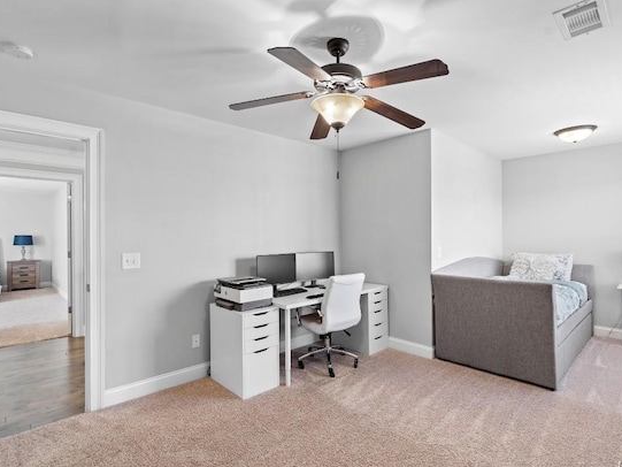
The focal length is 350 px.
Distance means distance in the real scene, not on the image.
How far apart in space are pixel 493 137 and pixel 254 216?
2.78m

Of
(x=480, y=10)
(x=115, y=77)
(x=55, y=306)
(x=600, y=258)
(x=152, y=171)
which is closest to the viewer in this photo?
(x=480, y=10)

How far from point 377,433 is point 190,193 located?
7.93 ft

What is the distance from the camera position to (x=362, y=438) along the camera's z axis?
2213 mm

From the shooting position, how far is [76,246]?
4.56 metres

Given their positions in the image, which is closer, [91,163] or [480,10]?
[480,10]

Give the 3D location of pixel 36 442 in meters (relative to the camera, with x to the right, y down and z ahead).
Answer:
(-1.74, 1.32, 2.28)

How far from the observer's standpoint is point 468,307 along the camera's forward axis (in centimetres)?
330

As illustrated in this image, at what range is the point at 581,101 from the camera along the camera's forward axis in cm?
278

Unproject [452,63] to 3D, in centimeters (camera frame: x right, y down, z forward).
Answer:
(90, -108, 220)

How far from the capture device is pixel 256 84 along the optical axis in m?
2.50

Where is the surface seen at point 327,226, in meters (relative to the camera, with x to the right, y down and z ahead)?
(0.21, -0.09, 4.37)

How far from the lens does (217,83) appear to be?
251 cm

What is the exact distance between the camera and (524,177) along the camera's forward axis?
4787 millimetres

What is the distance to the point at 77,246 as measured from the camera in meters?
4.57

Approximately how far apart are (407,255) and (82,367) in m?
3.51

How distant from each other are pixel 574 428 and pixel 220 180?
3347 millimetres

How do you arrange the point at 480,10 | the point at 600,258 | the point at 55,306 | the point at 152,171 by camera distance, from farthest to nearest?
the point at 55,306
the point at 600,258
the point at 152,171
the point at 480,10

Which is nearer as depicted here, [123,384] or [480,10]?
[480,10]

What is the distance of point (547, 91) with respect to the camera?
261 cm

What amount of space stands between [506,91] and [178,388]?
3.57 m

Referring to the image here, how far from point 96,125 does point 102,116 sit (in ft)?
0.30
